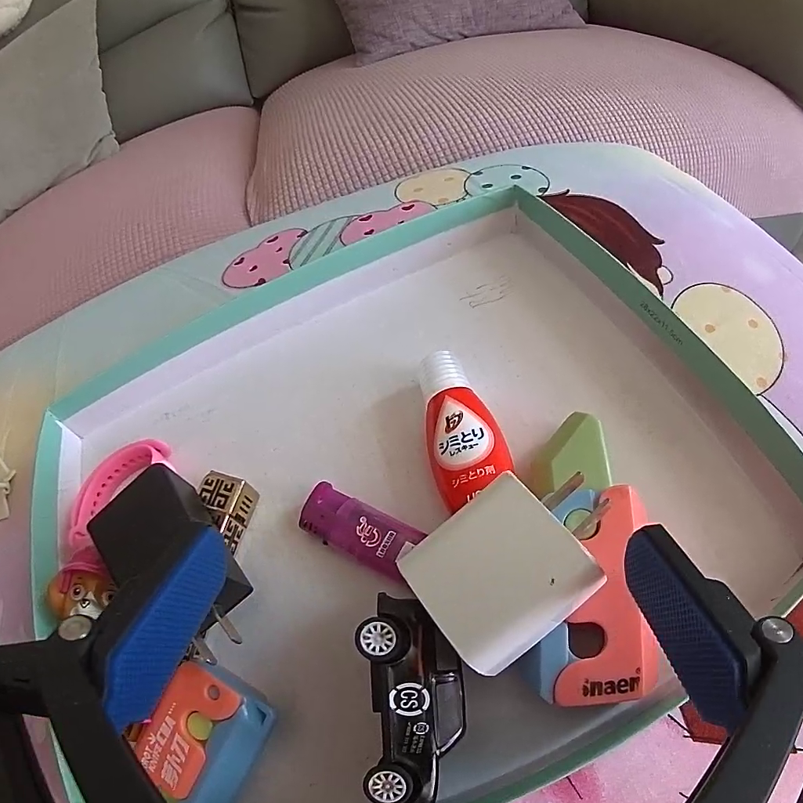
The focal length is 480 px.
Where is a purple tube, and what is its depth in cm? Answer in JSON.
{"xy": [363, 533], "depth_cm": 15.9}
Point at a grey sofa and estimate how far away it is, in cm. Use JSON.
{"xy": [289, 22], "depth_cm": 64.3}
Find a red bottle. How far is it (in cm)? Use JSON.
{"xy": [467, 451], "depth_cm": 16.2}
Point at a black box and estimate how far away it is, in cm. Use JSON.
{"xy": [153, 537], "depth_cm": 13.5}
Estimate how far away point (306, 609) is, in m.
0.16
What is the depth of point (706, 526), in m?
0.15
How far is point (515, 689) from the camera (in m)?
0.13
